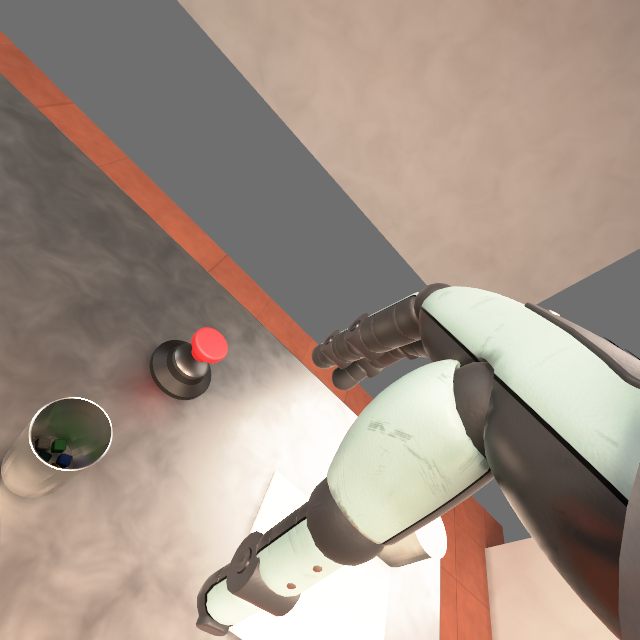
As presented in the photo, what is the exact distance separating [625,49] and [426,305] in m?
4.21

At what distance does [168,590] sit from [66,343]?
0.32 meters

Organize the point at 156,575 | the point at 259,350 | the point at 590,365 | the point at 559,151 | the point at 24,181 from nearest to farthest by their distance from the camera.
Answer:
the point at 590,365 < the point at 156,575 < the point at 24,181 < the point at 259,350 < the point at 559,151

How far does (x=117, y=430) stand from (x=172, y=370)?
4.19 inches

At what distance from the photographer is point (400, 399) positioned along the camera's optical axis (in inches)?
3.12

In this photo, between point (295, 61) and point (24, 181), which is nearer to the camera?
point (24, 181)

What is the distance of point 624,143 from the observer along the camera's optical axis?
3357mm

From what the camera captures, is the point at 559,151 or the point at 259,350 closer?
the point at 259,350

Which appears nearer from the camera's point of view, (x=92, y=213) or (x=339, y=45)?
(x=92, y=213)

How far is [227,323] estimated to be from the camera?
2.424 feet

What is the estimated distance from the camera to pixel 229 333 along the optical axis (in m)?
0.73

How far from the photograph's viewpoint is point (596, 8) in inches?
117.36

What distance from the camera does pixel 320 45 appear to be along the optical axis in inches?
138.67

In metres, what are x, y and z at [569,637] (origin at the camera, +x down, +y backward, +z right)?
(1.490, -1.933, 1.171)

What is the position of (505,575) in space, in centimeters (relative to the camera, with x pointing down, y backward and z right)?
(145.9, -235.1, 105.9)

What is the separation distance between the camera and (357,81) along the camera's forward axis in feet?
11.79

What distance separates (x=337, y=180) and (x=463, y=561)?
332.6cm

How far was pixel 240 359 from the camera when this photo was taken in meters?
0.72

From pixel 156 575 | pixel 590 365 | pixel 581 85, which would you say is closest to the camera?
pixel 590 365

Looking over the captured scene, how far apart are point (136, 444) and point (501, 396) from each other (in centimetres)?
53.5

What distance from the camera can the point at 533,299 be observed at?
4.23 m

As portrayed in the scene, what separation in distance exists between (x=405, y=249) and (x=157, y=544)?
13.400 ft

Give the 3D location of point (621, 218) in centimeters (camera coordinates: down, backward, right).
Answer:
(-89.9, -364.6, 266.9)
